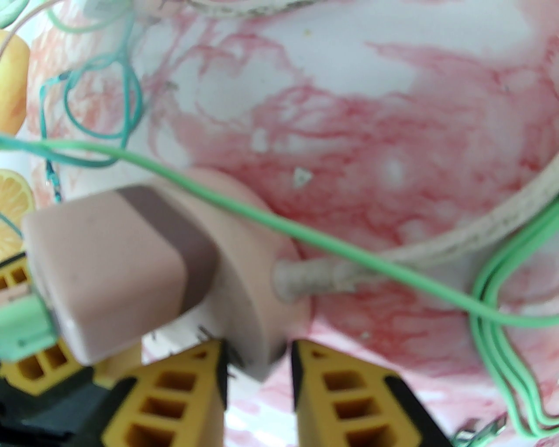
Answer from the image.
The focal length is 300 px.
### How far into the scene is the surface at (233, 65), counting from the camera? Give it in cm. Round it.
The depth is 10 centimeters.

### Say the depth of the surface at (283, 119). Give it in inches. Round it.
Depth: 4 inches.

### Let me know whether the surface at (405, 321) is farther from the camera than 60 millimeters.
Yes

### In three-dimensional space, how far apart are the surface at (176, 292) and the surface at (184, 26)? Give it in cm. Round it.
Best guess: 11 centimeters.

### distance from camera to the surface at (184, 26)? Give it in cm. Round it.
Depth: 10 centimeters.

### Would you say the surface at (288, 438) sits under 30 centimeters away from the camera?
Yes

